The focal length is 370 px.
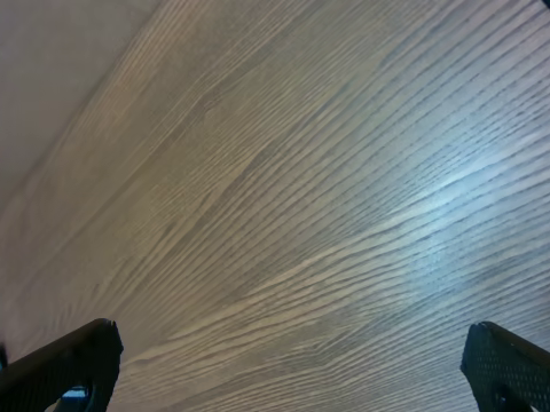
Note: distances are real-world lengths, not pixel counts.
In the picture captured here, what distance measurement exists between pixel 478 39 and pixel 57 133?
23.96 inches

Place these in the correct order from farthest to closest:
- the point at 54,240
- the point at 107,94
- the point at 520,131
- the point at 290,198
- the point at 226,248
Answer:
the point at 54,240, the point at 107,94, the point at 226,248, the point at 290,198, the point at 520,131

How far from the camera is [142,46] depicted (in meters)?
0.497

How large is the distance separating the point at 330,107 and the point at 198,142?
0.170 meters

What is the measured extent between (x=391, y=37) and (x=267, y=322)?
28.9 centimetres

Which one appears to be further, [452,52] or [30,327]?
[30,327]

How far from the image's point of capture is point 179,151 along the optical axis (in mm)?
454

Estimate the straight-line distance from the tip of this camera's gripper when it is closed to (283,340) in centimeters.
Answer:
28.9

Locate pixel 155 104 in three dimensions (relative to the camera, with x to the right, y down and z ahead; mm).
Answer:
(-152, -130, 481)

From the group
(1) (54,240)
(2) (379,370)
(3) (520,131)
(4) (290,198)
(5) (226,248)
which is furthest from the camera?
(1) (54,240)

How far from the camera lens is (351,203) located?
32.7 cm

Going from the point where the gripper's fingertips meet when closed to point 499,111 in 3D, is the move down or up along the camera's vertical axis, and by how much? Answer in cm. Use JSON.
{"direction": "up", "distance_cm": 10.3}

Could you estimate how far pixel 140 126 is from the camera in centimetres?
49.8

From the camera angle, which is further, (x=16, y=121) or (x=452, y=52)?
(x=16, y=121)

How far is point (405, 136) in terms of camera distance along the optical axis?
0.300m

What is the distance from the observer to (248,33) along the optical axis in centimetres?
39.6

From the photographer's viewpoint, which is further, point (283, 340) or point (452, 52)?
point (283, 340)

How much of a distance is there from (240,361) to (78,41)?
443mm

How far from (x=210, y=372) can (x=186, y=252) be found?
0.139 metres

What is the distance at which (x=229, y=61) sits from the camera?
41.1 centimetres

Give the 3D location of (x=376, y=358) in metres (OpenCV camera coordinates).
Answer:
(0.087, 0.130, 0.312)

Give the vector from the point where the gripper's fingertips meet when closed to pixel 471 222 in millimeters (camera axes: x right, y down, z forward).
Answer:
(143, -22, 176)

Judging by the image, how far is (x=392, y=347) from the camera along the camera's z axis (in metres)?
0.305

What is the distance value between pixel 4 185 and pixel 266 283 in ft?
1.870

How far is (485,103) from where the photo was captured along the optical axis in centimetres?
26.7

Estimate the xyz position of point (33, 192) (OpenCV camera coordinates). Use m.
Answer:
(-0.421, -0.023, 0.666)

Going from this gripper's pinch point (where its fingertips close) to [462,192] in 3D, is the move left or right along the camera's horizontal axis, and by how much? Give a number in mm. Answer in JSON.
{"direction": "right", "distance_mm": 138}
